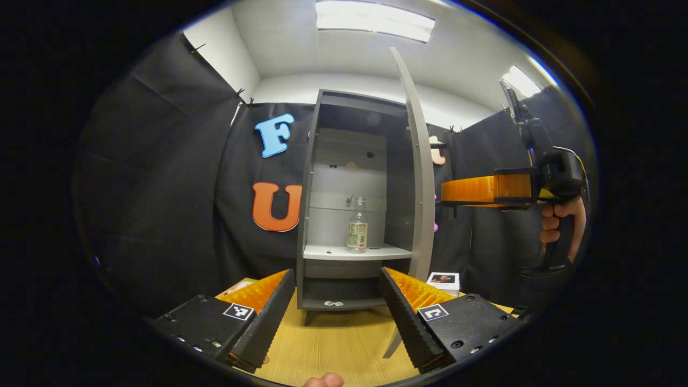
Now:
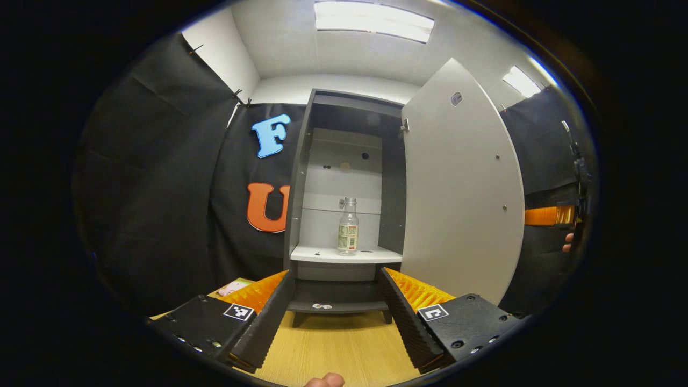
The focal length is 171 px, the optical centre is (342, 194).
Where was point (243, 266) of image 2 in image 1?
[249, 266]
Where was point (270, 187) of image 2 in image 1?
[275, 186]
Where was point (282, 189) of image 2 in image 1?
[288, 188]
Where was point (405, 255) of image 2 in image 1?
[414, 251]
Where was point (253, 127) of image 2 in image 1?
[257, 126]
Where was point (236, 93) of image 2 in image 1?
[238, 93]
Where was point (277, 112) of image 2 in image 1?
[280, 111]
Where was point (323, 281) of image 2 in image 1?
[331, 279]
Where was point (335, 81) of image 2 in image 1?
[336, 81]
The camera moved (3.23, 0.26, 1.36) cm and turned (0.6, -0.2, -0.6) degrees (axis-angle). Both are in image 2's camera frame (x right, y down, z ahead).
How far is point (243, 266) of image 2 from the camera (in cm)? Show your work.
In image 1: (249, 266)
Lens distortion: too large to triangulate
Depth ≈ 81.0 cm
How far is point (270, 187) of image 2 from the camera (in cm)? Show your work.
In image 1: (275, 186)
Lens distortion: small
Without the rotation = (275, 186) rotated by (-0.6, 0.2, 0.6) degrees = (276, 187)
Disparity in x = 276 - 270 = 6 px, too small to triangulate
Depth ≈ 89.7 cm
